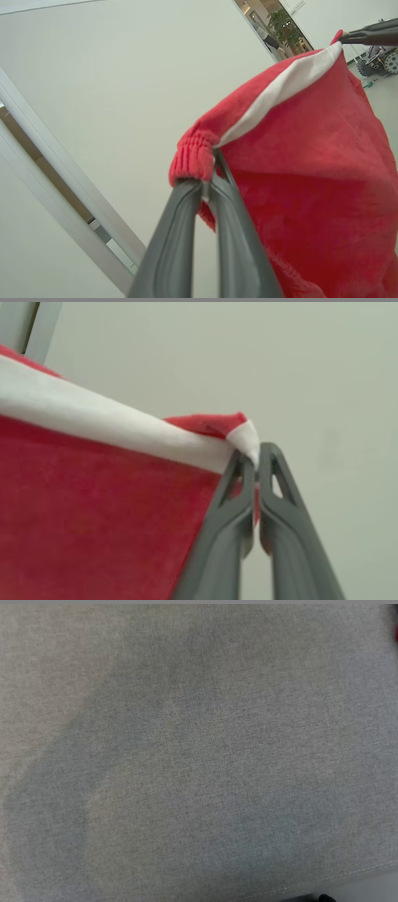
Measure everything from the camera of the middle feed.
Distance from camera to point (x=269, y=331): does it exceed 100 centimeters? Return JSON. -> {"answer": false}
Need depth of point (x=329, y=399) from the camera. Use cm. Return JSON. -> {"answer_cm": 50.5}
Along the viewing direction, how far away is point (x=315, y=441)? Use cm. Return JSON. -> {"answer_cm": 51.4}
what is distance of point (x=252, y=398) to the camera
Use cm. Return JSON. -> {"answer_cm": 50.7}
